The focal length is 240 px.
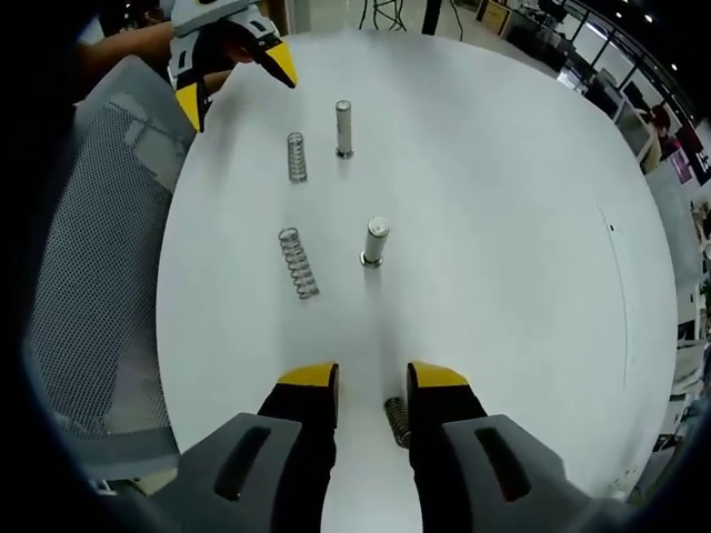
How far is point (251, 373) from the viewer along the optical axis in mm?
144

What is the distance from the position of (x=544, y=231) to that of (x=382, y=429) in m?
0.235

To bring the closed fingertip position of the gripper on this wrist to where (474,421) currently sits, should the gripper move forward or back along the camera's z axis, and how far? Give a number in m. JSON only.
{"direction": "back", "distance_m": 0.070}

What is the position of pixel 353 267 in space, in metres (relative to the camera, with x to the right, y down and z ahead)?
(-0.008, 0.003, 0.170)

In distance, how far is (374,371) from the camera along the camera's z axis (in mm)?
149

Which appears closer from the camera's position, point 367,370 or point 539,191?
point 367,370

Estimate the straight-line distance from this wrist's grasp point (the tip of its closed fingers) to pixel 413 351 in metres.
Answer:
0.042

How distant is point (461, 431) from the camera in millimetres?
51

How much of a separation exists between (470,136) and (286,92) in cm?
23.3

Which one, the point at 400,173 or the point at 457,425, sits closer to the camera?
the point at 457,425

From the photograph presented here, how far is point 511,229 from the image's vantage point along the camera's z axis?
18.7 centimetres

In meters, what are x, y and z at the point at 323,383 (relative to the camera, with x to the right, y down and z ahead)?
(-0.017, 0.050, 0.087)

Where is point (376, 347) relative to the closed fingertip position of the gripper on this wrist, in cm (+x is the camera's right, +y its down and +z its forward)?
(0.4, -0.5, 2.9)

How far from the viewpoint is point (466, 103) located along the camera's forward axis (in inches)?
9.47

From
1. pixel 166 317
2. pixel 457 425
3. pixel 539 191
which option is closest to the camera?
pixel 457 425

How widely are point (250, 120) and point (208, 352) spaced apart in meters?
0.248

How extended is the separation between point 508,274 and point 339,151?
0.604ft

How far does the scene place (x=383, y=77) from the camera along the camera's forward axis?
24.7cm

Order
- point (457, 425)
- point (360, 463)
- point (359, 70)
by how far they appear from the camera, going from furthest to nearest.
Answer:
point (359, 70), point (360, 463), point (457, 425)

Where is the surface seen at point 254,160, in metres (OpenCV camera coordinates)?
(-0.107, -0.101, 0.197)

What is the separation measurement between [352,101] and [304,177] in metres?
0.124

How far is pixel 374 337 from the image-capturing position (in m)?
0.156

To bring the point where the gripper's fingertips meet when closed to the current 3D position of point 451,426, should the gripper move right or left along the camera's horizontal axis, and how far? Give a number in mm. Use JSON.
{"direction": "right", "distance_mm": 22}

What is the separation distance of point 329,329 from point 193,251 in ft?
0.459

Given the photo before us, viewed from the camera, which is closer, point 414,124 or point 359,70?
point 414,124

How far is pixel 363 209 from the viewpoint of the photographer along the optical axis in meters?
0.184

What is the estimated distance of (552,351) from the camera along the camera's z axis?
15.5 centimetres
